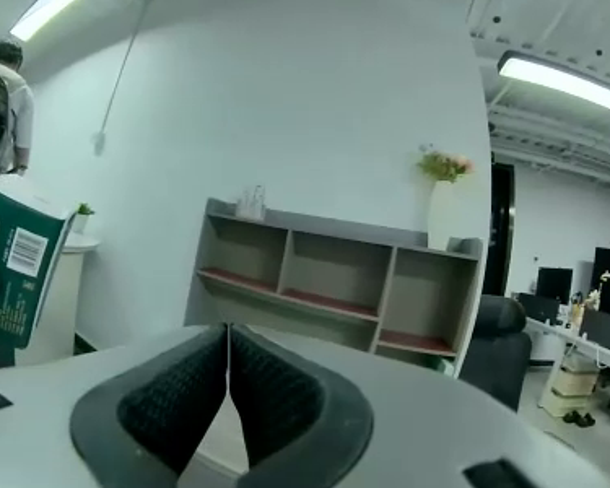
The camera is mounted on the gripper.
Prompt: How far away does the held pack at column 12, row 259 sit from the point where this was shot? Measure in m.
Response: 0.120 metres

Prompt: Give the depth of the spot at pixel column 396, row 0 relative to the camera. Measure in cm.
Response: 85.8 centimetres

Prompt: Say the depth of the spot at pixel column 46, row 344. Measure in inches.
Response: 27.0 inches

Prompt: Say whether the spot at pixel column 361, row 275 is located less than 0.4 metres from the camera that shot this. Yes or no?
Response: no

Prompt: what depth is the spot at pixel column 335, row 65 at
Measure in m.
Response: 0.910 metres

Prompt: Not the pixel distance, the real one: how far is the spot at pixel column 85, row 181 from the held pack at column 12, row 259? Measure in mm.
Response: 1615 millimetres

